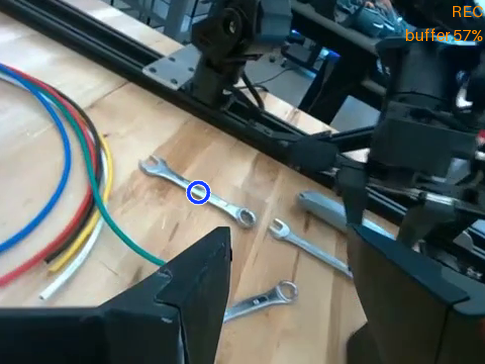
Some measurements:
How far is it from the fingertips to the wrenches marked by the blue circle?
The gap is 23.2 cm.

